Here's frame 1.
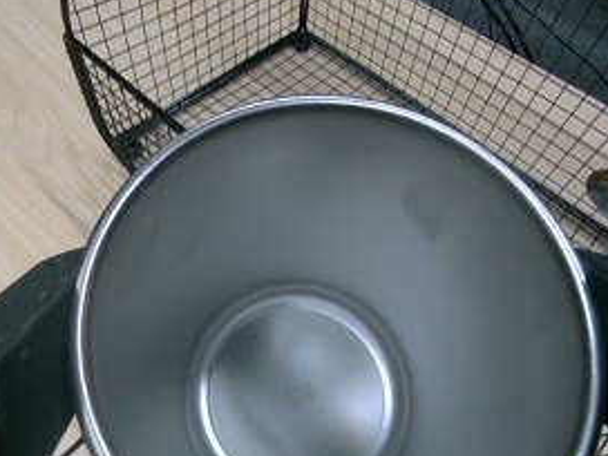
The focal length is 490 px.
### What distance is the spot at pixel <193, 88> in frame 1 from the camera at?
The depth is 38.9 cm.

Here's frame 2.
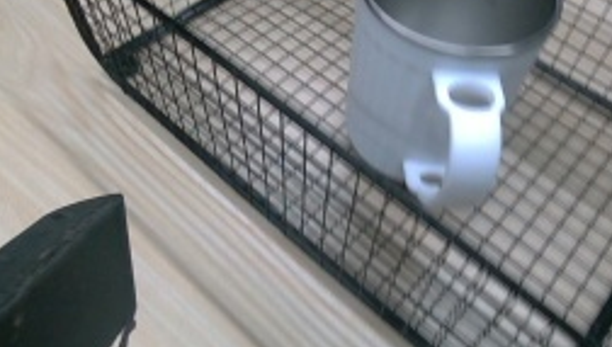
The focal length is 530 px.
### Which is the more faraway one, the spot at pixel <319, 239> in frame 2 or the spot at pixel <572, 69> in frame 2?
The more distant is the spot at pixel <572, 69> in frame 2.

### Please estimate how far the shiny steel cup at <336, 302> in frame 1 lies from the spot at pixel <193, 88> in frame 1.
The distance is about 32.5 cm.

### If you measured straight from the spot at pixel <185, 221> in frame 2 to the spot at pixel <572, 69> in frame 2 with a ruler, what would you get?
About 26.8 cm.

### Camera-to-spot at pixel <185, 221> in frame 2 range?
Depth: 28.6 cm.

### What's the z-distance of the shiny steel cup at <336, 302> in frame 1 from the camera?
I'd say 10.7 cm.

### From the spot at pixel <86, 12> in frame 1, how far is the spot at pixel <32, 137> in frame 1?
15.0 cm or so.

